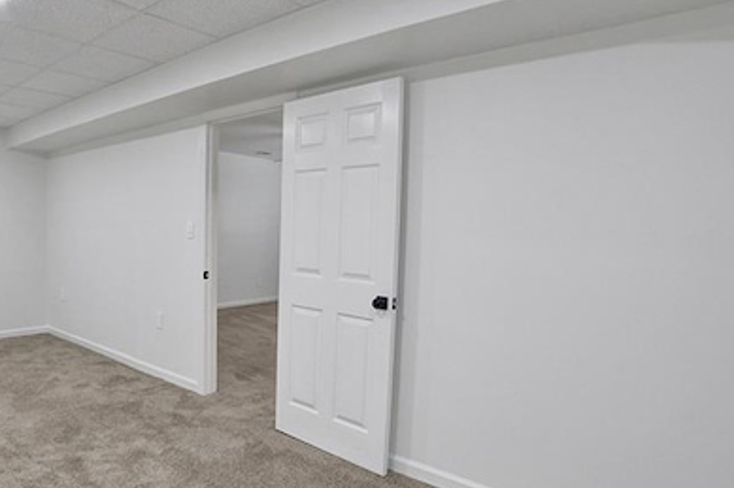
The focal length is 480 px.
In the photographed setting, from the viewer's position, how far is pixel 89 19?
7.36 ft

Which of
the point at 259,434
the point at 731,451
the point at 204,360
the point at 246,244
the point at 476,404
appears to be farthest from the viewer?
the point at 246,244

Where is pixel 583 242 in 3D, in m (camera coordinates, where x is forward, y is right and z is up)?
(2.26, 0.89, 0.00)

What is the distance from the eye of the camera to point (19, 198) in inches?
193

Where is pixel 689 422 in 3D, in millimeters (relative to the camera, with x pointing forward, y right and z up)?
(2072, 1184, -686)

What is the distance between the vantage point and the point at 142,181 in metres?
4.02

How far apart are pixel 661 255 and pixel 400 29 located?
1.38m

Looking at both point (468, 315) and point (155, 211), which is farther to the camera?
point (155, 211)

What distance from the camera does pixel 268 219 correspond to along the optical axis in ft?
26.3

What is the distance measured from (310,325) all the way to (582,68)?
1.87 meters

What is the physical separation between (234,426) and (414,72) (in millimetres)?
2429

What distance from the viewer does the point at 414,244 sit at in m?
2.66

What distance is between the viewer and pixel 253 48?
2.52 metres

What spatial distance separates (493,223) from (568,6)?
930 mm

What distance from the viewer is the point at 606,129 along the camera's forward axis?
87.6 inches

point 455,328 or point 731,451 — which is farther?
point 455,328

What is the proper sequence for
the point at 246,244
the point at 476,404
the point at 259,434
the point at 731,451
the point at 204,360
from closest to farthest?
the point at 731,451, the point at 476,404, the point at 259,434, the point at 204,360, the point at 246,244

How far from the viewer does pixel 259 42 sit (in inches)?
98.4

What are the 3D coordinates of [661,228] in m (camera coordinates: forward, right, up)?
(2.12, 1.10, 0.05)

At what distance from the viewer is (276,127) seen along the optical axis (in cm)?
520

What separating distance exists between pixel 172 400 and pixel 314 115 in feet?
7.66

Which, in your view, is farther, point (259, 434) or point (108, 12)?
point (259, 434)

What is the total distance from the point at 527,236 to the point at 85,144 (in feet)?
14.5
